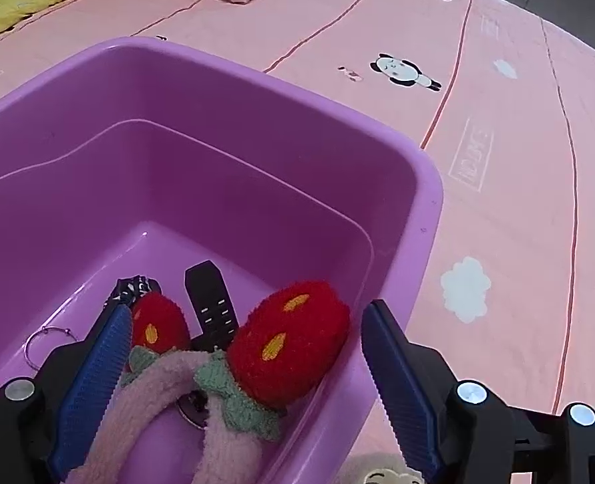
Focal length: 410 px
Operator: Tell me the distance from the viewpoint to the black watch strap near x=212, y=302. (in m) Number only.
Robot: 0.227
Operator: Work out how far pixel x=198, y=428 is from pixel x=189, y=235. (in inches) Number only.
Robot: 6.8
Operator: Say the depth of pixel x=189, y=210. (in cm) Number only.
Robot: 34.4
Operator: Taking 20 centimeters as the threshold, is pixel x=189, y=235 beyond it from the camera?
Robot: yes
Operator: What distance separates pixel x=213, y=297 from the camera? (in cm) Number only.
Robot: 22.8
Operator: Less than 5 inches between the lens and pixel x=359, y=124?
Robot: no
